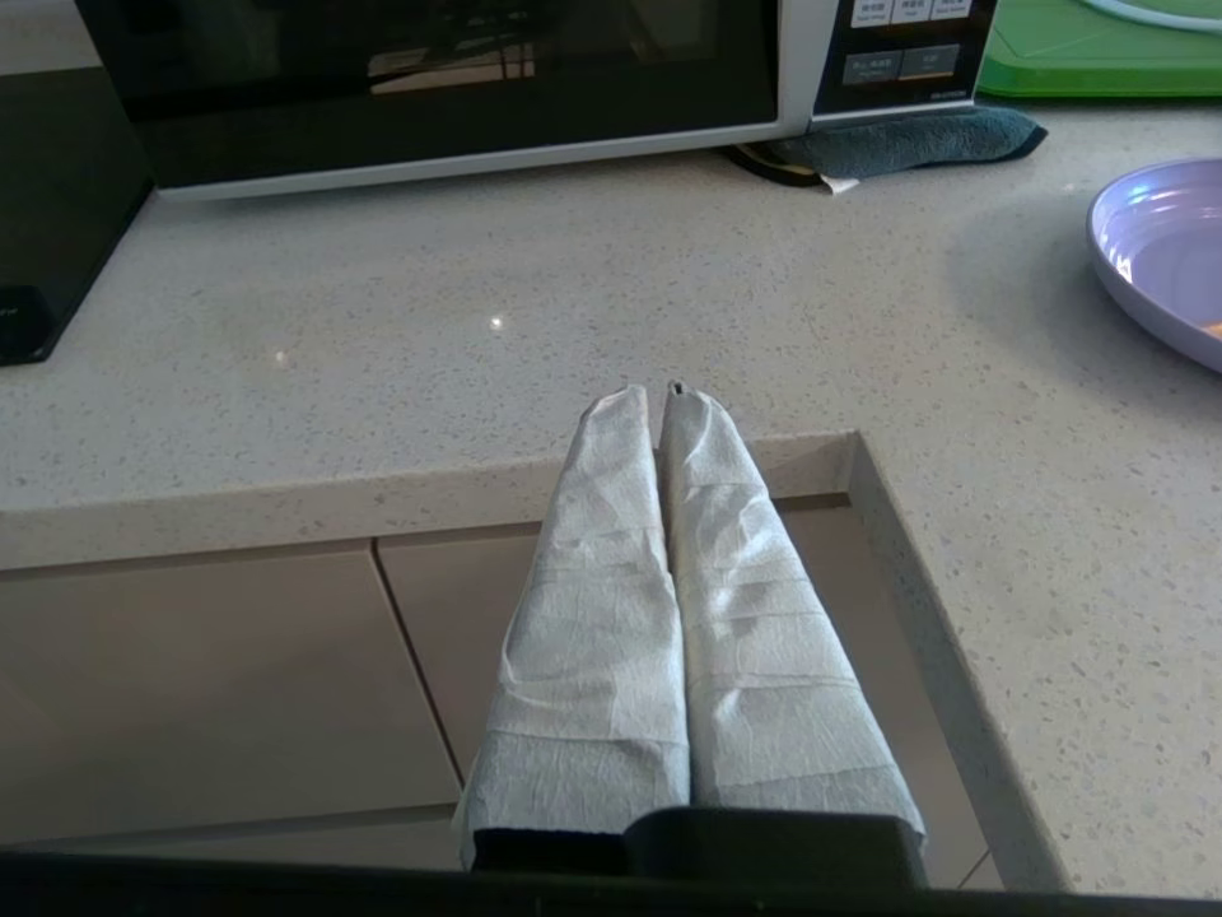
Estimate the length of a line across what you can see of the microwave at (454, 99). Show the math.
True size ≈ 47.3 cm
Opposite edges: (121, 99), (971, 99)
Size in the image = 971 - 121 = 850 px
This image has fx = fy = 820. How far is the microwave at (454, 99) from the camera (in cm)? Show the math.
Depth = focal length · true size / size in the image = 820 · 47.3 / 850 = 45.6 cm
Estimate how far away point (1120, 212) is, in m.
0.401
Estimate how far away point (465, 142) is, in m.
0.466
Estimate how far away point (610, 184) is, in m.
0.500
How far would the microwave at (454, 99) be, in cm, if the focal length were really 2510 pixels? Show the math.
Depth = focal length · true size / size in the image = 2510 · 47.3 / 850 = 139.7 cm
